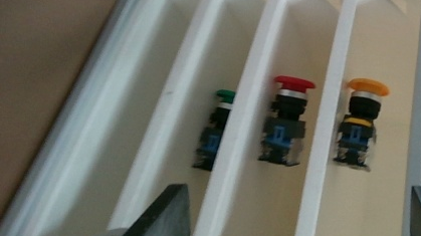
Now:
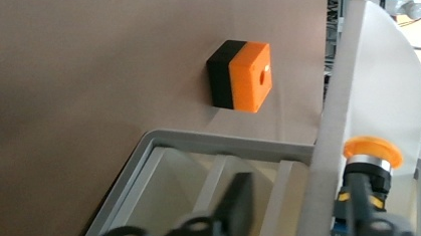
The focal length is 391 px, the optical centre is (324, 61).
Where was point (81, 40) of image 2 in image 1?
out of view
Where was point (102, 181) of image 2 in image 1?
[97, 9]
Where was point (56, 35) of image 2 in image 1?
out of view
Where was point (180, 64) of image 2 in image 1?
out of view
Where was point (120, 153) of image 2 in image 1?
out of view
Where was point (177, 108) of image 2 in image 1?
out of view
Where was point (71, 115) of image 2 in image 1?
out of view
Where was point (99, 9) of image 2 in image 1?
out of view
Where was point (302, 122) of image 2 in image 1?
out of view
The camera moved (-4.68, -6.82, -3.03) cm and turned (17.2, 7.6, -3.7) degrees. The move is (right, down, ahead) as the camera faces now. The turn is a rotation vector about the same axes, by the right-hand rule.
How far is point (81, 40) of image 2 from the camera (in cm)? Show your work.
Same point in image 1: out of view, so can't triangulate
Estimated depth ≈ 30.4 cm
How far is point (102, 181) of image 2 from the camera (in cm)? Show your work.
Same point in image 1: (97, 9)
Lens distortion: small
Without the rotation = (97, 9) rotated by (-17.2, -7.6, 3.7) degrees = (22, 110)
Parallax in x = 22 − 102 = -80 px
Pixels from centre = 22 − 324 = -302 px
Depth = (focal length × move right − pixels from centre × move ahead) / parallax = (391 × (-4.68) − (-302) × (-3.03)) / (-80) = (-1829.88 − 915.06) / (-80) = -2744.94 / (-80) = 34.3 cm
